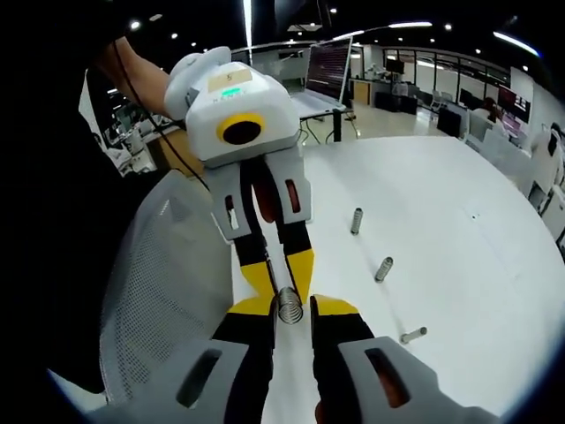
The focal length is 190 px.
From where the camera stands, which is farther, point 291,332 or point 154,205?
point 154,205

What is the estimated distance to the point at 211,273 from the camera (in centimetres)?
32.1

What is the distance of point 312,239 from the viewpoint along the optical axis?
13.32 inches

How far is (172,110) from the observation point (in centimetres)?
8.9

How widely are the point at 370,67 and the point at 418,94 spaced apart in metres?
1.563

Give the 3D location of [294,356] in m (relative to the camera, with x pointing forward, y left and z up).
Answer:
(0.198, -0.006, -0.186)

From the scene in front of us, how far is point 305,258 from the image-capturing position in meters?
0.137

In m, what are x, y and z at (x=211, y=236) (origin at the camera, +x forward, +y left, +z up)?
(0.352, 0.158, -0.040)

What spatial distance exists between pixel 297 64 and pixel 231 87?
6401 millimetres

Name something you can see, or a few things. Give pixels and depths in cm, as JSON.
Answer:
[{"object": "thin pin", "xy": [290, 306], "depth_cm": 12.7}]

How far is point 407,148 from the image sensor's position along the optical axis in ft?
1.896

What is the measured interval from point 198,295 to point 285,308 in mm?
233

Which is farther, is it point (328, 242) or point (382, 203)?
point (382, 203)

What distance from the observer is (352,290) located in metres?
0.258

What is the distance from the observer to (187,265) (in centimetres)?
28.4

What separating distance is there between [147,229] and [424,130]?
432.0 cm

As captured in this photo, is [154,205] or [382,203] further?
[382,203]

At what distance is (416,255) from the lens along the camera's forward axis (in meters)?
0.278
